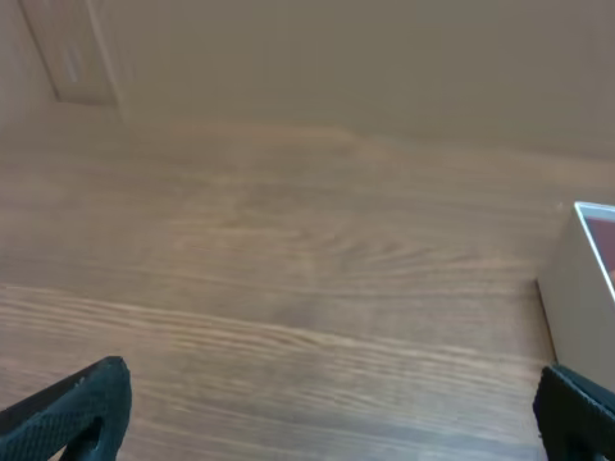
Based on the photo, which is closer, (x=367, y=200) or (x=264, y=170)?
(x=367, y=200)

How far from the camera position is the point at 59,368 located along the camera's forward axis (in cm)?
32.3

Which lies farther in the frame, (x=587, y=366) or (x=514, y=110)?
(x=514, y=110)

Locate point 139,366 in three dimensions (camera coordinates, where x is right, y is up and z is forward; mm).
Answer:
(-127, -103, 322)

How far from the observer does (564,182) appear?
523 mm

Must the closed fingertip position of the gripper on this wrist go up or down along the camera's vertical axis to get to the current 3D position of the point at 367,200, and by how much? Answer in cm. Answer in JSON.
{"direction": "up", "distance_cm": 7.0}

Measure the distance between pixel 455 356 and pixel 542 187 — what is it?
12.11 inches

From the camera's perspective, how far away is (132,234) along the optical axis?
1.452 feet

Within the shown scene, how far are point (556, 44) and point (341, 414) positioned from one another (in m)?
0.512

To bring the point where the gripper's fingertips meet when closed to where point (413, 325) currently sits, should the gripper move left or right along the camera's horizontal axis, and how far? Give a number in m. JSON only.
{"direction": "right", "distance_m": 0.085}

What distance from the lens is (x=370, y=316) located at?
35.7 cm

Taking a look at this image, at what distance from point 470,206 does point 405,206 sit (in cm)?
8.0

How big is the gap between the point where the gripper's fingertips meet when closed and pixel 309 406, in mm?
221

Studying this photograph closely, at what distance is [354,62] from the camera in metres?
0.567

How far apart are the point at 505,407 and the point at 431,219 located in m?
0.222

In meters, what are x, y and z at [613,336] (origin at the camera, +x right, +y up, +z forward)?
(0.193, -0.067, 0.247)

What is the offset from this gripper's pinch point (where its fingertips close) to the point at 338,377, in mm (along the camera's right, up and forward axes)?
(18, -77, 219)

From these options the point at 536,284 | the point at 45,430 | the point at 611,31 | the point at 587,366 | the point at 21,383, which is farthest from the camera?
the point at 611,31

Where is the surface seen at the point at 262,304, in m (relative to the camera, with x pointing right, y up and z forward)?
(-0.039, -0.065, 0.369)

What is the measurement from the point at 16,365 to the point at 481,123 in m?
0.593

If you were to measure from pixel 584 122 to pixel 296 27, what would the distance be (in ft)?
1.374

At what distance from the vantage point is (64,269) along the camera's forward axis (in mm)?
403

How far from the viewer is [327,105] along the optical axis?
0.612 m

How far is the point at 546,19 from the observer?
487mm

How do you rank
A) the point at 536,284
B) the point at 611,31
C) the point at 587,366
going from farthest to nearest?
the point at 611,31
the point at 536,284
the point at 587,366

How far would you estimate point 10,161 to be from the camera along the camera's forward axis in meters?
0.552

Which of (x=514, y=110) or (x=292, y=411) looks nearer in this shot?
(x=292, y=411)
